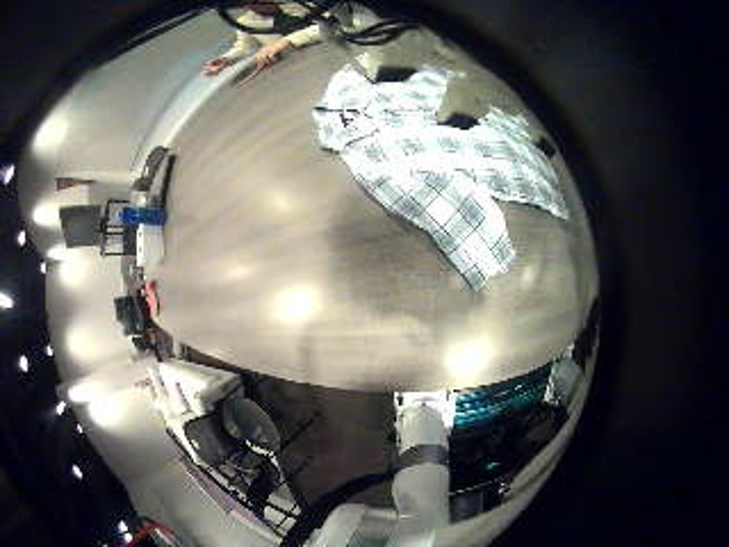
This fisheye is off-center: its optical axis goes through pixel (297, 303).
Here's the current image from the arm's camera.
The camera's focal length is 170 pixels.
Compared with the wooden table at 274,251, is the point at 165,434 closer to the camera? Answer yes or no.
no
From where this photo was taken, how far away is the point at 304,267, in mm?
291 millimeters
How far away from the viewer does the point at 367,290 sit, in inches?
9 inches
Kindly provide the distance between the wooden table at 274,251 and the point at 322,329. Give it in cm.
17 centimeters
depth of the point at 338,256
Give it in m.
0.26 meters
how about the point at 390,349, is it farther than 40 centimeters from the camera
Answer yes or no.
no
